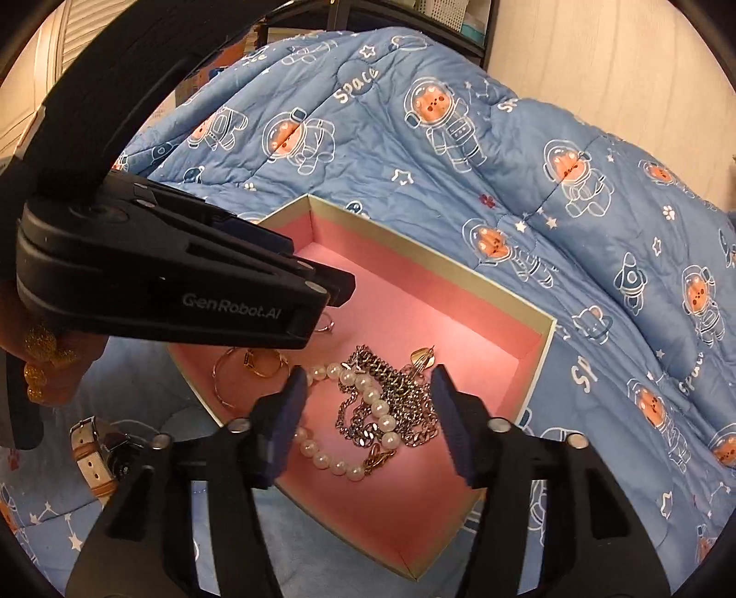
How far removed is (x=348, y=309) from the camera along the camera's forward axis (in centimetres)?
20.0

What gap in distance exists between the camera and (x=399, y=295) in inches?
8.15

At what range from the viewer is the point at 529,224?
30.2cm

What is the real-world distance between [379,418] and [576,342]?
20.6 centimetres

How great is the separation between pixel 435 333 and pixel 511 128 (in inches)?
11.67

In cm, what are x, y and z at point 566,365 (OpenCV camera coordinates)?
(14.5, 5.0, 16.4)

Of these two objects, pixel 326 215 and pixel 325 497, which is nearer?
pixel 325 497

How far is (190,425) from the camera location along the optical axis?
0.135 meters

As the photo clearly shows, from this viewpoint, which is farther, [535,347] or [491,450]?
[535,347]

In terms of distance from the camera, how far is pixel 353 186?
0.331 m

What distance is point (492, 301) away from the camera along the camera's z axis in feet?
0.524

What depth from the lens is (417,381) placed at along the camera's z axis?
0.162 meters

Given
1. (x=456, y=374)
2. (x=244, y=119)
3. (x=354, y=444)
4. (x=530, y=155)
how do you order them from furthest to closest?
1. (x=244, y=119)
2. (x=530, y=155)
3. (x=456, y=374)
4. (x=354, y=444)

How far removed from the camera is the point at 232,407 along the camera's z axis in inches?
5.85

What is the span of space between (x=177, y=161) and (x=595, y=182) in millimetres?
585

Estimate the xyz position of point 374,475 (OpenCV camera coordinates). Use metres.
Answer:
(0.004, 0.095, 0.129)

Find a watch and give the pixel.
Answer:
[94, 456]

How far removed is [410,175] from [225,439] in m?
0.343
